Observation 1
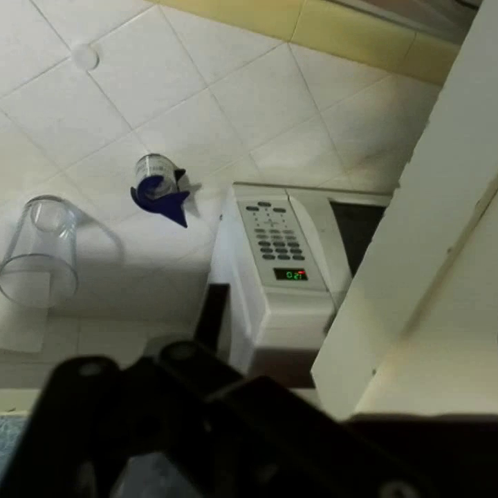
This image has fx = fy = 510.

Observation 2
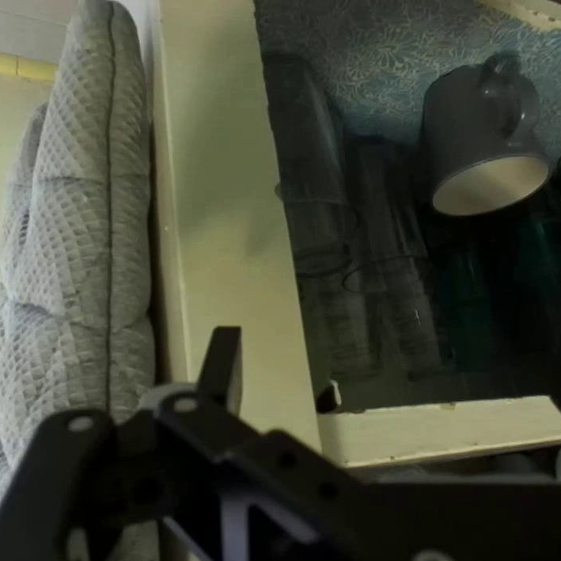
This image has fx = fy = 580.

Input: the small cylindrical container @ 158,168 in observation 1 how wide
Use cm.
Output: Approximately 7.1 cm.
